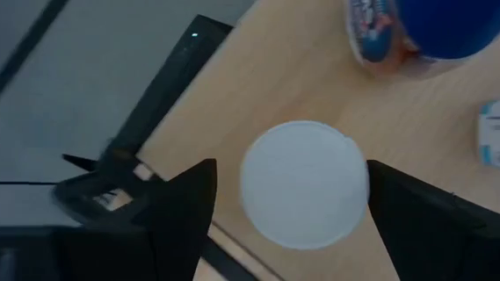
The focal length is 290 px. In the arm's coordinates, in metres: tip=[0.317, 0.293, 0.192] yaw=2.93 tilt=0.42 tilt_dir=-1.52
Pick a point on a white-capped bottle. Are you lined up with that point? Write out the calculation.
White-capped bottle: pixel (304, 183)
Spot straight below the gripper: (296, 175)
Gap right in the picture ≈ 0.003 m
Gap up in the picture ≈ -0.001 m
Picture right, in the arm's axes = (cos(yaw), sin(yaw)) = (cos(2.93), sin(2.93)) = (-0.978, 0.210)
Picture up, in the arm's axes = (-sin(yaw), cos(yaw)) = (-0.210, -0.978)
Move = gap right × picture right + gap up × picture up = 0.003 × (-0.978, 0.210) + (-0.001) × (-0.210, -0.978) = (-0.003, 0.002) m
Goal = tip + move = (0.317, 0.293) + (-0.003, 0.002) = (0.314, 0.295) m
Length of the move = √((-0.003)² + 0.002²) = 0.004 m
Lined up (within 0.02 m)? 0.004 < 0.02, so yes
